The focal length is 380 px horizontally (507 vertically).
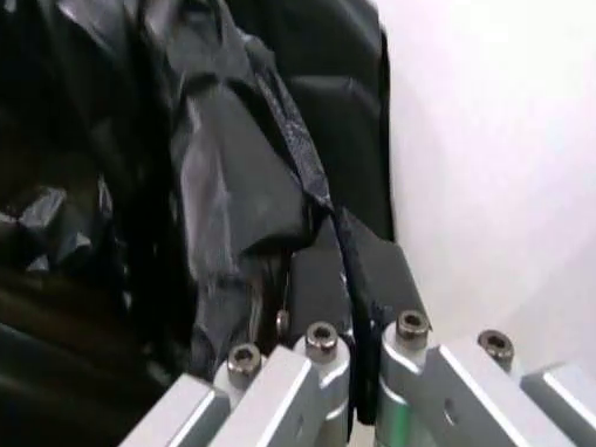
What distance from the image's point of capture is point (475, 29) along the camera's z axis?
0.322 meters

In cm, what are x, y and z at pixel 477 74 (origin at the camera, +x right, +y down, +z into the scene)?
(15.6, -9.7, 33.2)

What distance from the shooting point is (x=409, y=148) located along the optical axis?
1.174ft

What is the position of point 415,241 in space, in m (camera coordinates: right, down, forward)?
(0.117, 0.014, 0.383)

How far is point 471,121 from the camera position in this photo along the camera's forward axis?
13.51 inches

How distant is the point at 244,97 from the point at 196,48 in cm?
2.3

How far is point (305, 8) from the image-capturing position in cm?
26.2

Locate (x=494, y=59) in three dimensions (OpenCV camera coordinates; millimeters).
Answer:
(169, -106, 327)

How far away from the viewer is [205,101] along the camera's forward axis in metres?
0.140

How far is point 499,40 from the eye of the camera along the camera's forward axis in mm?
322

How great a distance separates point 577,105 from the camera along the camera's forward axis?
32.8 centimetres

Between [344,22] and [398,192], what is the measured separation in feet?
0.503

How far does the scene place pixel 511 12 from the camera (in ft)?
1.035

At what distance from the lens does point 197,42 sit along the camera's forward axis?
0.147 meters
